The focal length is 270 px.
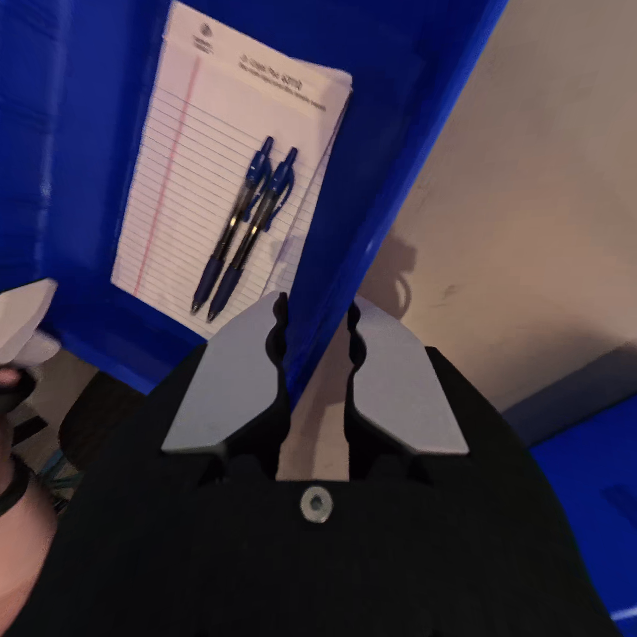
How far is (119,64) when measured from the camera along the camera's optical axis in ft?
0.55

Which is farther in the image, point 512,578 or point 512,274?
point 512,274

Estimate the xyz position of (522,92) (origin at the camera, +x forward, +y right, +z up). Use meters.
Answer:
(0.156, 0.119, 0.132)

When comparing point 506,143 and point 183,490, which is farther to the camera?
point 506,143

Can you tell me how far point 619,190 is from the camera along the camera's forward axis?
15.9cm

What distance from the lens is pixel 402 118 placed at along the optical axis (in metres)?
0.17

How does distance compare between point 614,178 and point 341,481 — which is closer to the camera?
point 341,481

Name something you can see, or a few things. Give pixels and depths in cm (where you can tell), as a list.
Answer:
- notepad [213, 144]: 19.0 cm
- blue bin [413, 120]

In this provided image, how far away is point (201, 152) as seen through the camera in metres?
0.19

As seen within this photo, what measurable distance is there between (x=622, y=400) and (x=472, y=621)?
24.2cm

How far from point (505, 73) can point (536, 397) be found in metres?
0.21

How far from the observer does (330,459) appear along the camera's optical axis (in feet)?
0.80

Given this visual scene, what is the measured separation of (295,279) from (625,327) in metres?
0.22

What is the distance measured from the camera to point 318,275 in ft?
0.66

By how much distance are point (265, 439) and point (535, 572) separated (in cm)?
5.6

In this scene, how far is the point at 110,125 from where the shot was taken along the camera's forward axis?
0.586 feet

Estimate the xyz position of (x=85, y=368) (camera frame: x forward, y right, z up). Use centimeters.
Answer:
(27.2, -23.7, -5.0)

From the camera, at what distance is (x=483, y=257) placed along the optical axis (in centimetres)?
18.1
